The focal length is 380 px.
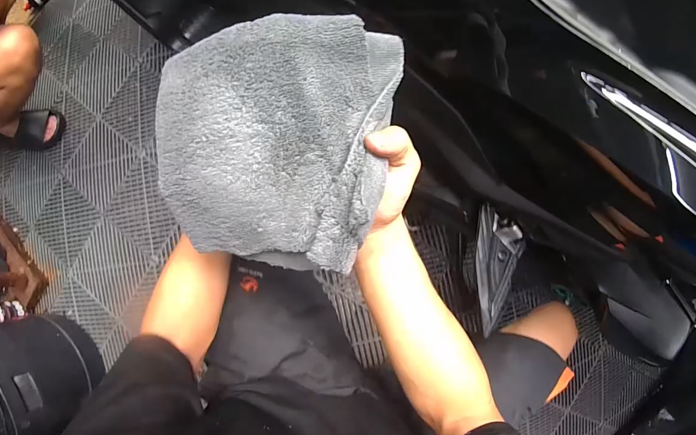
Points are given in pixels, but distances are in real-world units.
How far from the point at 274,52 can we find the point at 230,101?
0.162 ft

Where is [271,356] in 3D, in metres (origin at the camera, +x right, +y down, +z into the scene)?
(-0.102, 0.199, 0.495)

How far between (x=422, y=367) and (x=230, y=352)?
0.272 m

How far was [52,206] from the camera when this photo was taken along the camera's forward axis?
0.812 meters

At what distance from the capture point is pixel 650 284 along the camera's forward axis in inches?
15.66

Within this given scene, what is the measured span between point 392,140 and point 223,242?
0.165 meters

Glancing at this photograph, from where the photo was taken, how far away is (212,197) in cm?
28.4

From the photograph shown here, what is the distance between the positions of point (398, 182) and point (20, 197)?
113.8 centimetres

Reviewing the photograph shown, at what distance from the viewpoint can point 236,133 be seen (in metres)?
0.267

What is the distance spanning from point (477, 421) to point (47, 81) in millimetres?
1354

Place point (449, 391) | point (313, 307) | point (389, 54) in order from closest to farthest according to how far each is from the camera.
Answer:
point (389, 54), point (449, 391), point (313, 307)

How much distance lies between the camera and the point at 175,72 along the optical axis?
27.1cm

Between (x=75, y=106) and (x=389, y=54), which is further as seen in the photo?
(x=75, y=106)

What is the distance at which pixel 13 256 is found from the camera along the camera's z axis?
731mm

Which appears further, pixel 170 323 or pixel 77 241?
pixel 77 241

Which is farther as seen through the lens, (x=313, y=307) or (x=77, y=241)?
(x=77, y=241)

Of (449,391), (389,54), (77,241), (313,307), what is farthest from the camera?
(77,241)

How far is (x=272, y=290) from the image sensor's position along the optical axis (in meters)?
0.522

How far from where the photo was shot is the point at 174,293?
37.4cm

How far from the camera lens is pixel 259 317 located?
0.504 metres

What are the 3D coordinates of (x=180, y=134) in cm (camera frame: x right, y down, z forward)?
(-13.2, -6.3, 26.8)

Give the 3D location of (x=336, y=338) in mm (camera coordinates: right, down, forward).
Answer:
(-15, 192, 568)

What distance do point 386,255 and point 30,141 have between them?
3.589 ft
